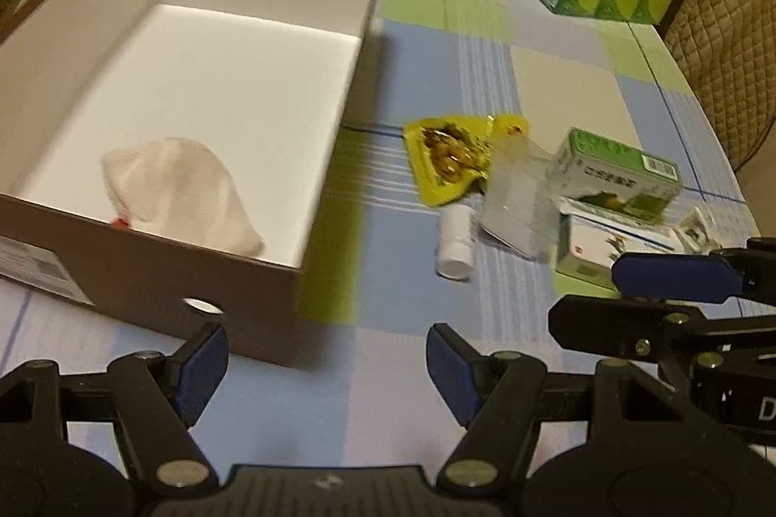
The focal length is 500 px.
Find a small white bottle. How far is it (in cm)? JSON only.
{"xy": [457, 244], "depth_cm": 32.0}
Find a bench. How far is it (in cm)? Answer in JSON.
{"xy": [407, 72], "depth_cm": 45.5}
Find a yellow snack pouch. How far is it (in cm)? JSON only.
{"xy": [450, 155], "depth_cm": 37.9}
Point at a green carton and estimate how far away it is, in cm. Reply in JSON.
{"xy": [622, 178], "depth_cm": 35.3}
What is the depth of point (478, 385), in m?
0.100
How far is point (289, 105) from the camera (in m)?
0.407
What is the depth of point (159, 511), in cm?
5.1
